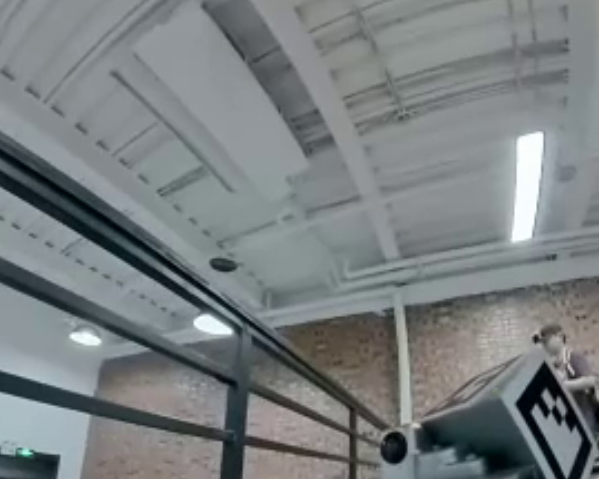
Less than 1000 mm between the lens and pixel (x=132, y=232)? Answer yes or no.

Yes

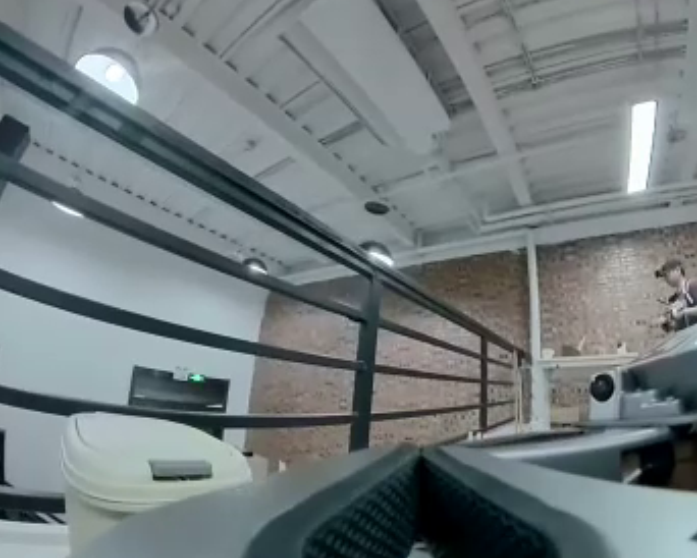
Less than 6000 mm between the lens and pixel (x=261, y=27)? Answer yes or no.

Yes

